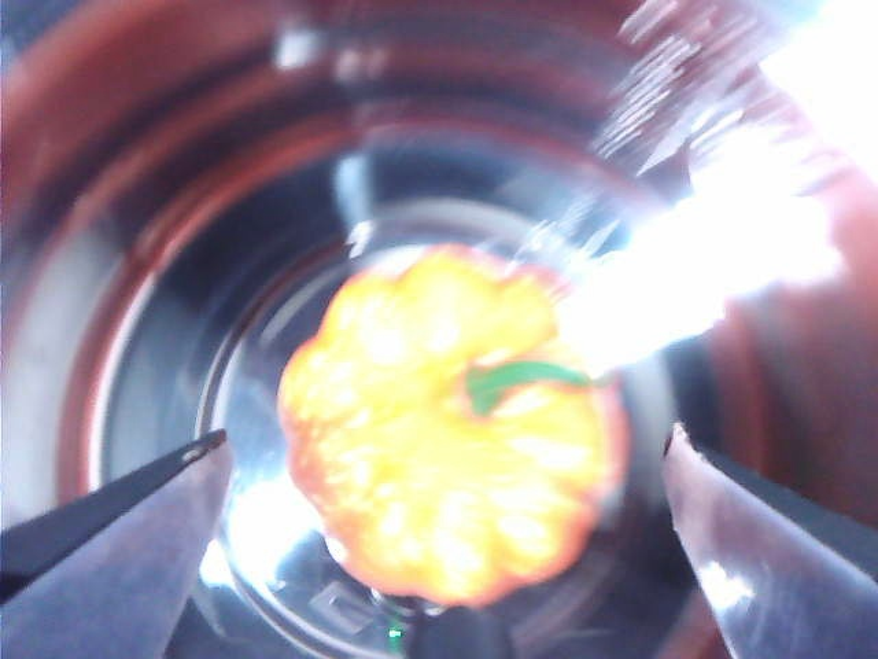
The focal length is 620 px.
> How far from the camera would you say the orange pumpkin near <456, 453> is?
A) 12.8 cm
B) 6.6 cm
A) 12.8 cm
